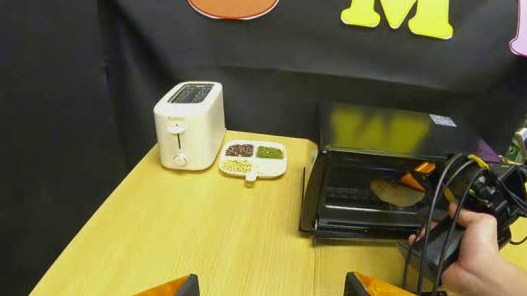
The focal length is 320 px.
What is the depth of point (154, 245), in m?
0.442
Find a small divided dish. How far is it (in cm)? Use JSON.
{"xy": [252, 158], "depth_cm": 66.9}
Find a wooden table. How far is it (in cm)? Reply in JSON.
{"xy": [204, 259], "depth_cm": 43.2}
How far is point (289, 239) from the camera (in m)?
0.490
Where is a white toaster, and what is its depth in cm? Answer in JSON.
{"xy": [189, 124], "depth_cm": 57.0}
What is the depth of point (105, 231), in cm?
44.6
